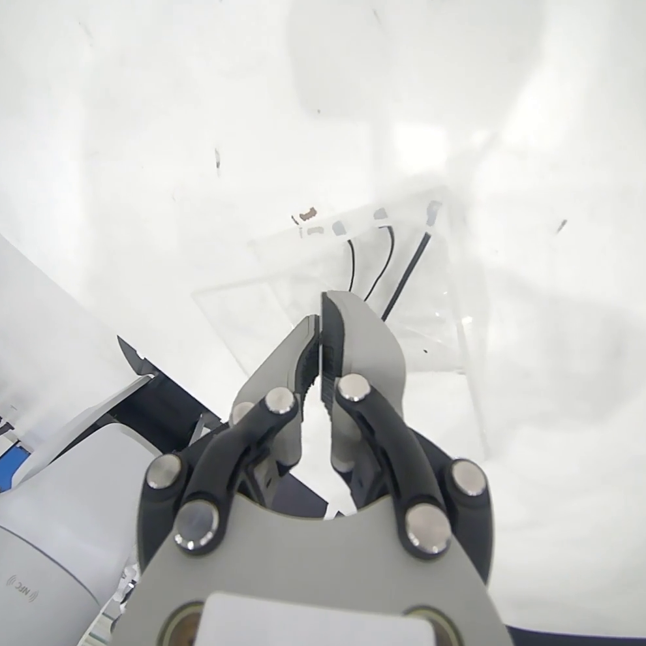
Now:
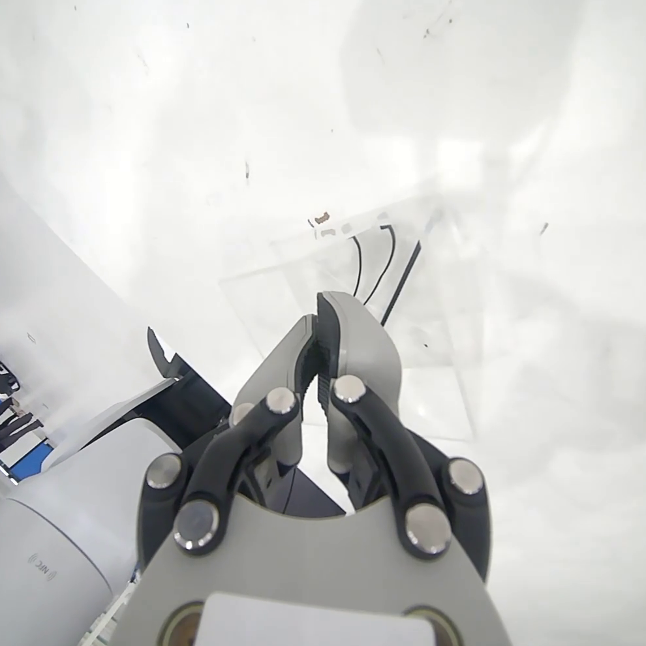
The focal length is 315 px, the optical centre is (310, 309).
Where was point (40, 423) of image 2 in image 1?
[10, 426]
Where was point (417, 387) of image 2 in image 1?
[414, 391]
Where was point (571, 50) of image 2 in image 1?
[604, 22]
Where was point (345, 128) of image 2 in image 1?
[335, 109]
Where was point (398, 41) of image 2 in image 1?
[400, 2]
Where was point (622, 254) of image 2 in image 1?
[643, 253]
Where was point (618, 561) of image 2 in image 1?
[610, 546]
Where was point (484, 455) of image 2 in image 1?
[482, 455]
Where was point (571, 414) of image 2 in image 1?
[574, 415]
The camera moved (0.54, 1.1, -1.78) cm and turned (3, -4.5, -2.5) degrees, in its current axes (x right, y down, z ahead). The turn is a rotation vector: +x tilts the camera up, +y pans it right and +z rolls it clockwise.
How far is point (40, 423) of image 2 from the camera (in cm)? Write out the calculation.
In image 1: (10, 426)
Lens distortion: too large to triangulate
Estimated depth ≈ 429.9 cm
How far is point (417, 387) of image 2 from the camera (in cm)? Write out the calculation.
In image 1: (414, 391)
Lens distortion: small
With the camera's turn undone = (414, 391) rotated by (-3, 4.5, 2.5) degrees = (440, 417)
Parallax in y = 417 - 387 = 30 px
Pixels from centre = 417 - 309 = 108 px
Depth = (focal length * move down - pixels from centre * move ahead) / parallax = (315 * 1.1 - 108 * (-1.78)) / 30 = (346.5 - (-192.24)) / 30 = 538.74 / 30 = 18.0 cm
